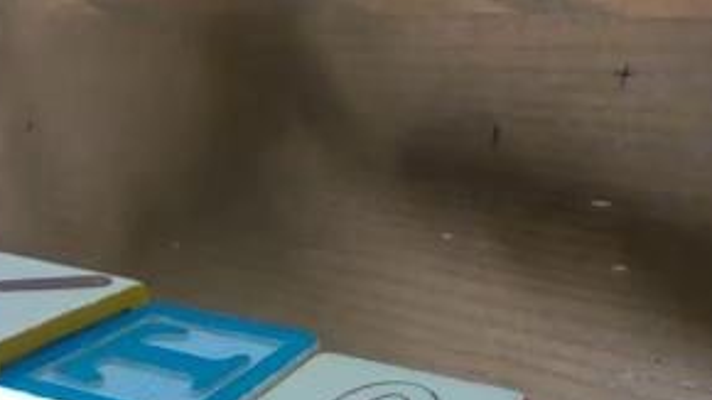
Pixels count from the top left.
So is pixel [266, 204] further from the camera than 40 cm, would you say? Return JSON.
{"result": false}
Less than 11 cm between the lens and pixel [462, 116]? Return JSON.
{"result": false}
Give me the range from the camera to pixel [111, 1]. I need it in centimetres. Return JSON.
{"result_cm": 34.6}
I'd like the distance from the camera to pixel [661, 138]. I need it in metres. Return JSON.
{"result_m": 0.196}
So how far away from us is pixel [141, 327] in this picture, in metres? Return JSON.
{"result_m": 0.132}
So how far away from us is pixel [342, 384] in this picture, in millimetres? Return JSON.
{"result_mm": 112}
